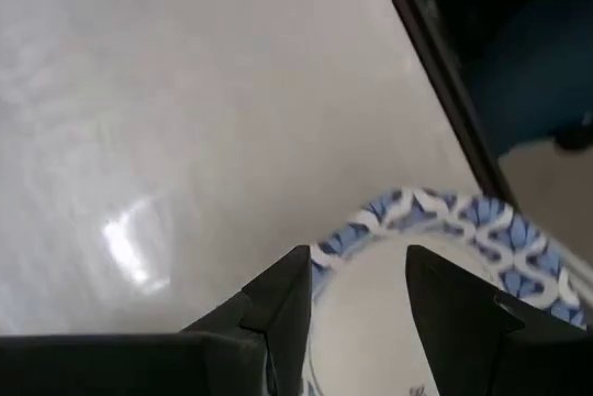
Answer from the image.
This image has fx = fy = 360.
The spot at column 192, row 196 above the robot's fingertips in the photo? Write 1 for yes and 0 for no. 1
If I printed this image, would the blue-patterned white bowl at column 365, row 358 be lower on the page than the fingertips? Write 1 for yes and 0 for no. 1
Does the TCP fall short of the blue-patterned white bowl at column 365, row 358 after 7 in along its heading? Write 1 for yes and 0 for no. 0
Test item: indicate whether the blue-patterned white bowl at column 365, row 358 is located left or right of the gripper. right
